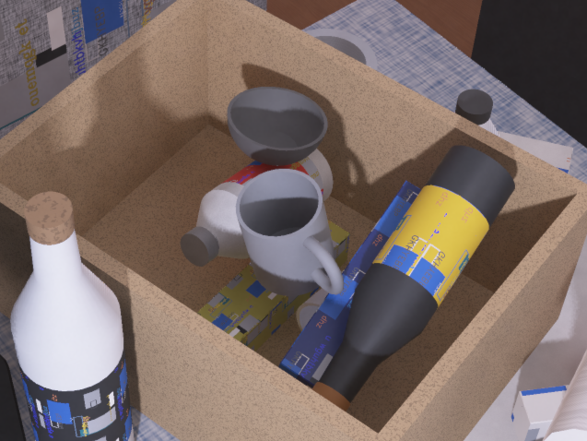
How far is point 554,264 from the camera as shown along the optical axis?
39.70 inches

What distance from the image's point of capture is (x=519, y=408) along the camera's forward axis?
1.057 meters

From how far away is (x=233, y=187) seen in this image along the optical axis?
107.4 cm

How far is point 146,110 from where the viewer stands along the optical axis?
116.5cm

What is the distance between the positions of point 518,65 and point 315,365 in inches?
29.55

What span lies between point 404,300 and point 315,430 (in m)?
0.126

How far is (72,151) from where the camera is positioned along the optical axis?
3.604ft

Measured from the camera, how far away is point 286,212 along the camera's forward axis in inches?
41.69

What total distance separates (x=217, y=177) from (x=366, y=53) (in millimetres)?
197

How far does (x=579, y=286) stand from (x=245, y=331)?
0.314m

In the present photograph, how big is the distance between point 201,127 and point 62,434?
0.409 m

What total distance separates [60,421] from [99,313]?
0.353ft

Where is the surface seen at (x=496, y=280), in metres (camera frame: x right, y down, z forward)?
(0.178, 0.053, 1.148)

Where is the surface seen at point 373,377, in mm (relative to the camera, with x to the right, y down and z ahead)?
(67, 132, 1098)

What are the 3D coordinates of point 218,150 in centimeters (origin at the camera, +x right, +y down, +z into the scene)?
(-7.2, -6.7, 125.7)

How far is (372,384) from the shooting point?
109.4cm

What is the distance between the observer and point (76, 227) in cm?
116.8

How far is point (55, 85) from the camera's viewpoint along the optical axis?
1485mm
